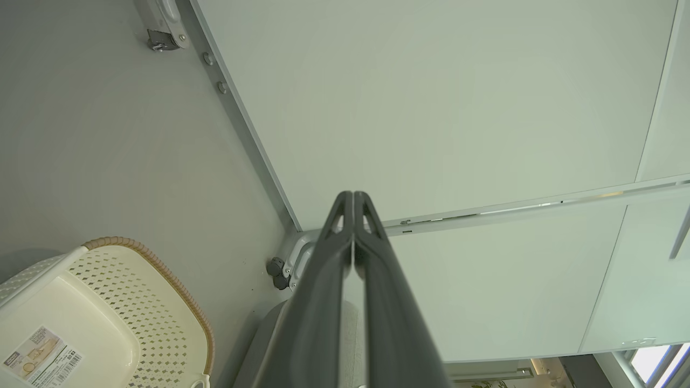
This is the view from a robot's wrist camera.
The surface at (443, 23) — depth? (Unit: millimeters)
627mm

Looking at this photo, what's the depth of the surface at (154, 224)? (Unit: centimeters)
54.4cm

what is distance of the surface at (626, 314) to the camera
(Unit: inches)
43.5in

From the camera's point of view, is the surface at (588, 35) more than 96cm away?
no

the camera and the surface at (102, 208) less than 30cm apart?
no

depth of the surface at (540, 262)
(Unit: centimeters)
100.0cm

